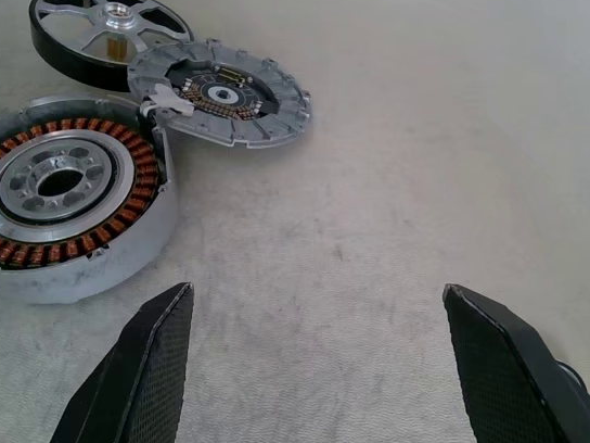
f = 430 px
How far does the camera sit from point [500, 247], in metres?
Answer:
about 0.201m
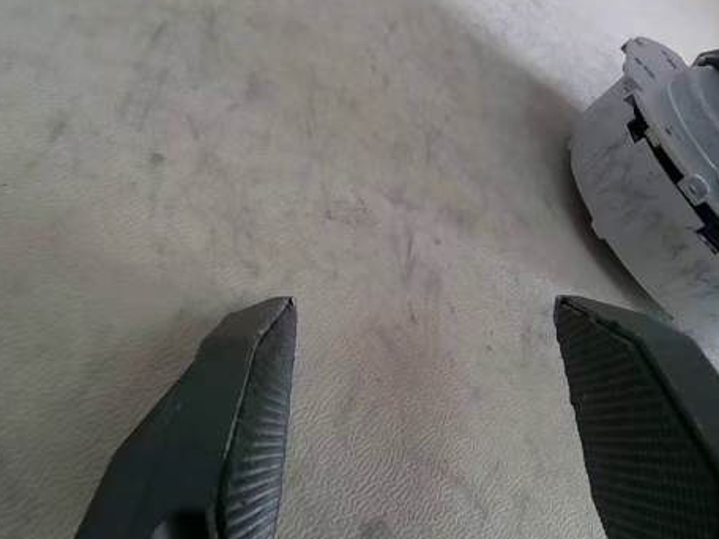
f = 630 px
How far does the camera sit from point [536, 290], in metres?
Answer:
about 0.119m
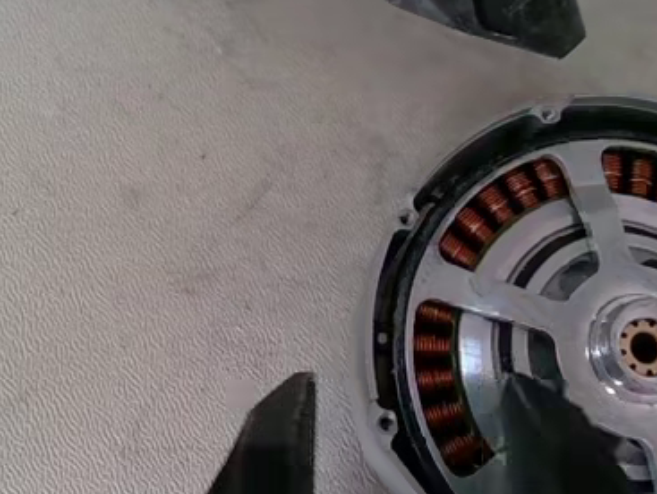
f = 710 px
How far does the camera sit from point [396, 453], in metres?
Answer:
about 0.114m
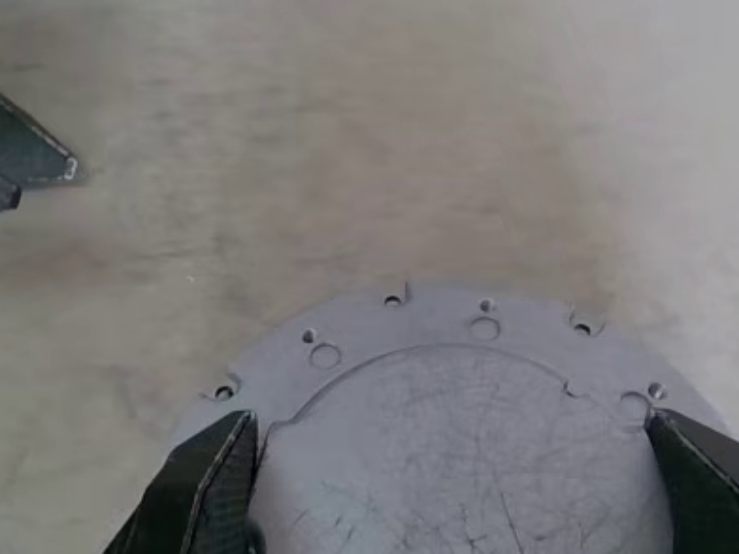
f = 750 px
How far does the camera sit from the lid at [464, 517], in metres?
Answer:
about 0.095m
